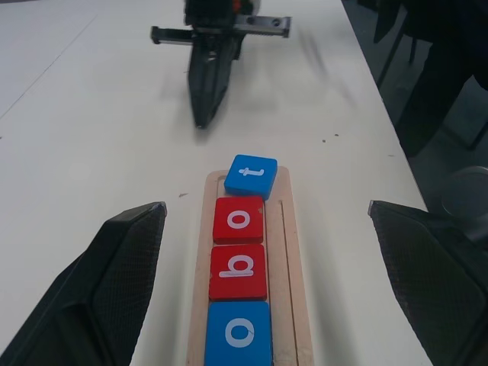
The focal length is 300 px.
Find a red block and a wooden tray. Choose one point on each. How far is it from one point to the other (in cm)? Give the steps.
Red block: pixel (238, 266), depth: about 14.9 cm
Wooden tray: pixel (290, 327), depth: about 13.8 cm
Gap across the image: about 3.6 cm
Depth gap = 14.9 - 13.8 = 1.1 cm
Distance = sqrt(gap across the image^2 + depth gap^2) = sqrt(3.6^2 + 1.1^2) = 3.8 cm
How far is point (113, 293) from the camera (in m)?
0.065
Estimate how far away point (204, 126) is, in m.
0.243
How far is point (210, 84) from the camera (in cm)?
23.6
